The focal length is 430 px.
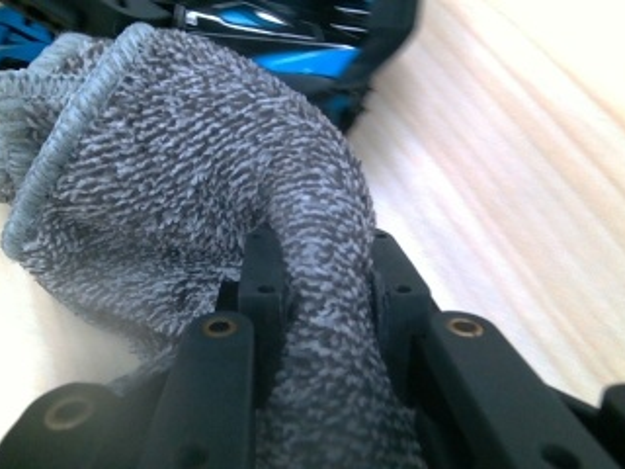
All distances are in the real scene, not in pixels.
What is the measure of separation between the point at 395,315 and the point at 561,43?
0.128m

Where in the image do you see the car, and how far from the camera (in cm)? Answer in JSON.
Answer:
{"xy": [286, 49], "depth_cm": 11.8}

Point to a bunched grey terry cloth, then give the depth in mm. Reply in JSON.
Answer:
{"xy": [178, 167], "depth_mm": 80}

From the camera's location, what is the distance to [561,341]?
0.374ft

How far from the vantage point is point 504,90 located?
0.142 m

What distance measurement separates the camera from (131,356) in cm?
10.9

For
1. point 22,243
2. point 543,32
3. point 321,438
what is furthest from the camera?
point 543,32

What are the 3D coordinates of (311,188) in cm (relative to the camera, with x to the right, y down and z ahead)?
(0.0, -0.9, 8.3)

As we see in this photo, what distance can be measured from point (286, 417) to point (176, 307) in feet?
0.121

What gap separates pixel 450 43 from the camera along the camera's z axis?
15.0 centimetres

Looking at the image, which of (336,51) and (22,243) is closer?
(22,243)

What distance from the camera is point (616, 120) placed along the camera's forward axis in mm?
136

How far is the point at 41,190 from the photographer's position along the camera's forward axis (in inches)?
3.02

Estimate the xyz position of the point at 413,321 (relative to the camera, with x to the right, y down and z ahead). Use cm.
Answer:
(1.7, 1.5, 7.3)

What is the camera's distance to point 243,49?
0.388 feet

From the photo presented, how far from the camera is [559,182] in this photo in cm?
13.0

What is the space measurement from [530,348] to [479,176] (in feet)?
0.165

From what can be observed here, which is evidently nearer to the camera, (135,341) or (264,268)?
(264,268)

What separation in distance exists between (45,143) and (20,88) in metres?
0.013
